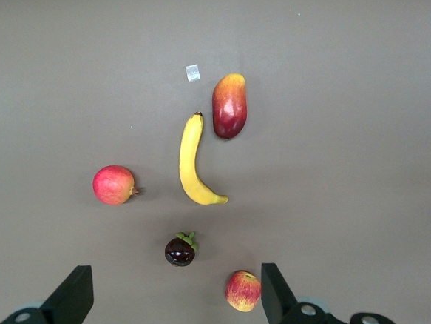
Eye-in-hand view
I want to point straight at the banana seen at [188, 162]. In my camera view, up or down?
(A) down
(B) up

(B)

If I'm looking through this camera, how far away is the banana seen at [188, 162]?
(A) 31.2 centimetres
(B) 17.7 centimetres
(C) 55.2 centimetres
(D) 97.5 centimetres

(C)

